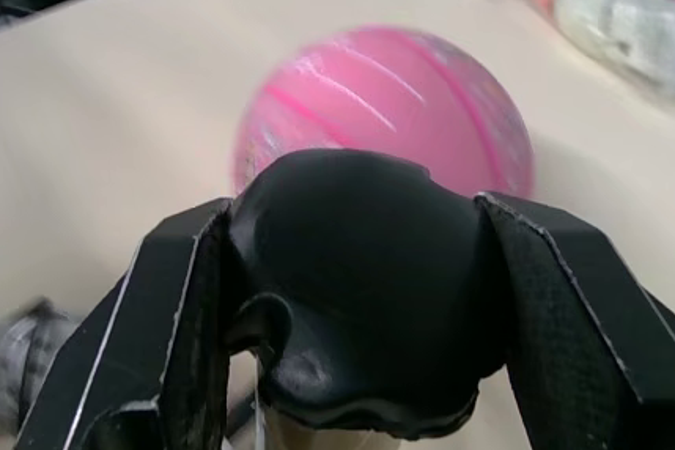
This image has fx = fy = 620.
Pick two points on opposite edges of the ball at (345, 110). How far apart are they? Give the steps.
Actual size ≈ 16.0 cm
Opposite edges: (247, 109), (519, 112)
Size in pixels = √((519 − 247)² + (112 − 109)²) = 272 px
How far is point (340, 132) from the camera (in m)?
0.318
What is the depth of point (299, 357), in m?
0.073
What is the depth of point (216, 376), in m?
0.077
